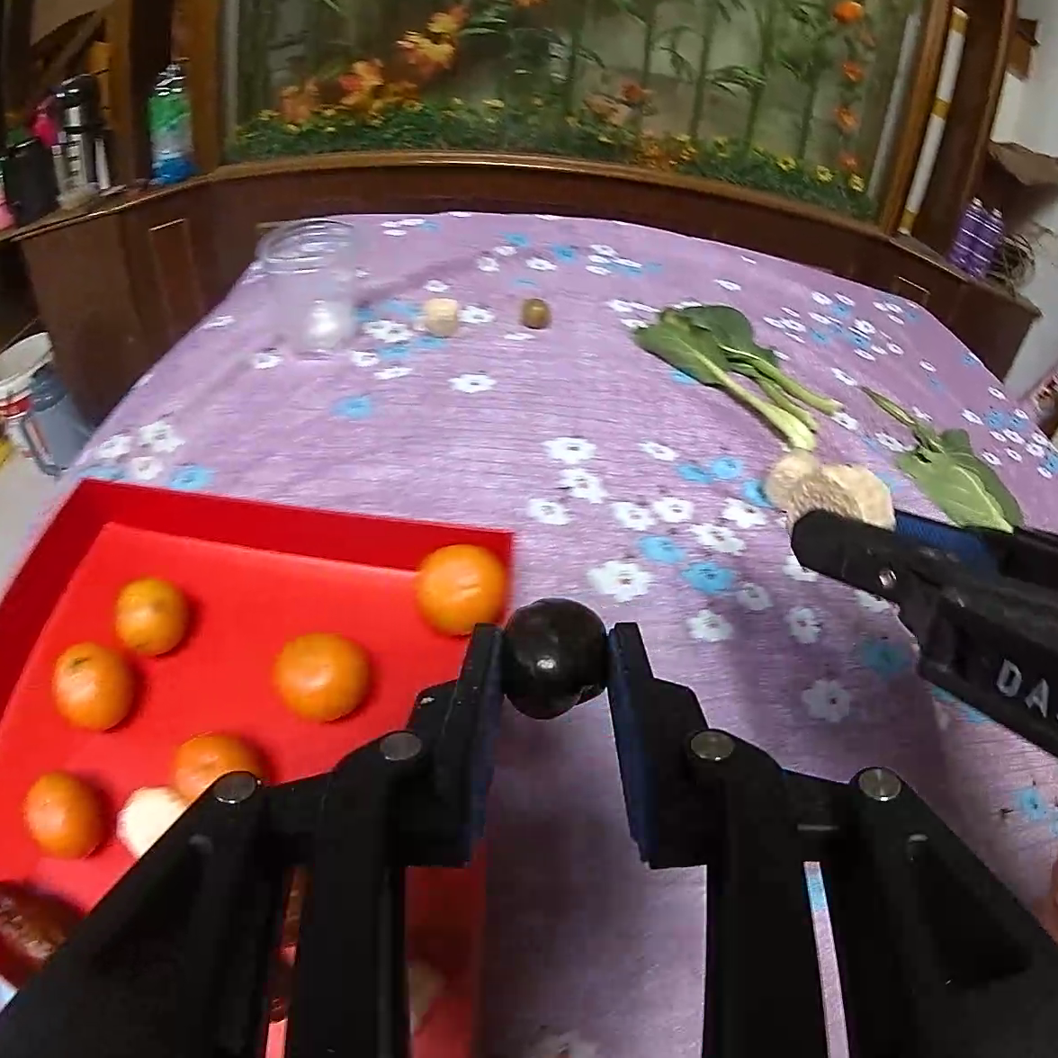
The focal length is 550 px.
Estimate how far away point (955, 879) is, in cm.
4.3
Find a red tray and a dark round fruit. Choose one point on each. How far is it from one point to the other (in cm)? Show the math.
Red tray: pixel (136, 510), depth ≈ 21.9 cm
Dark round fruit: pixel (556, 659), depth ≈ 11.2 cm
Difference in the image plane ≈ 21.3 cm
Depth difference = 21.9 − 11.2 = 10.7 cm
Distance = √(difference in the image plane² + depth difference²) = √(21.3² + 10.7²) = 23.8 cm
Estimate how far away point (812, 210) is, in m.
1.180
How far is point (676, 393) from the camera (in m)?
0.365
